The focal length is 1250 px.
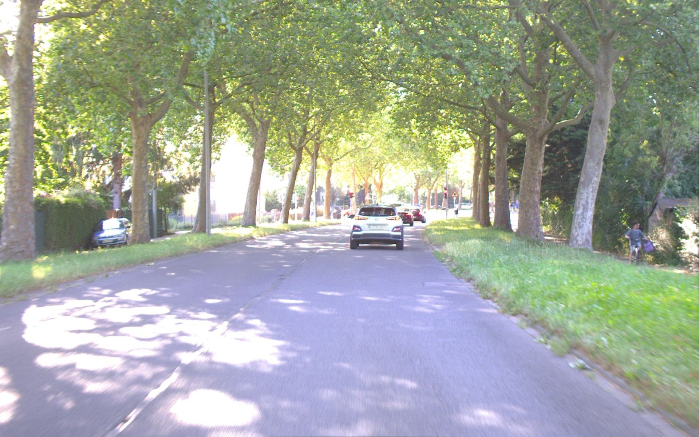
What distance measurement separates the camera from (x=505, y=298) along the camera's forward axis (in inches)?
801

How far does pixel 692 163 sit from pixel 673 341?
1690 inches

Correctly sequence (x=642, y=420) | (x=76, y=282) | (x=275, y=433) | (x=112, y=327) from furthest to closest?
(x=76, y=282) > (x=112, y=327) > (x=642, y=420) > (x=275, y=433)

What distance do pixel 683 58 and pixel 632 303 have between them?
26023 mm

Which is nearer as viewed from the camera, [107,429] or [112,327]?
[107,429]

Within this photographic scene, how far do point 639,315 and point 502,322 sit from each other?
2481 mm

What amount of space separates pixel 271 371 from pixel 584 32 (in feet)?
112

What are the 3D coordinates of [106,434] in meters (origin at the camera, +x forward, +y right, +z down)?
(8.15, -1.57, 1.43)

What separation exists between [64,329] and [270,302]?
4.84 meters

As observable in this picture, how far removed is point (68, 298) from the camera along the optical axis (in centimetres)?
1959

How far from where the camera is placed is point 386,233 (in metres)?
41.2

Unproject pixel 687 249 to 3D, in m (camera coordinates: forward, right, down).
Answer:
(44.67, 12.20, 1.25)

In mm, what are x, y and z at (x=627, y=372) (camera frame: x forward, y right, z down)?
(10904, 2452, 1376)

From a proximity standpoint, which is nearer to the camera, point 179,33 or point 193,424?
point 193,424

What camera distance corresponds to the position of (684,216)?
149 feet

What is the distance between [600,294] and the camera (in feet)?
57.1

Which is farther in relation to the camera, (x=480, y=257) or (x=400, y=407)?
(x=480, y=257)

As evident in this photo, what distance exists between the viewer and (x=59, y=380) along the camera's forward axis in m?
10.6

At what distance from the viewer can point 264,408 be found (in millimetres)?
9145

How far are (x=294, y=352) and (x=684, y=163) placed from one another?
42841 millimetres

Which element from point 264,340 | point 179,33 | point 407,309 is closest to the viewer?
point 264,340

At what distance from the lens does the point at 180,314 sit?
16.9 m

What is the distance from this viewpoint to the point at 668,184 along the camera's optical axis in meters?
52.5
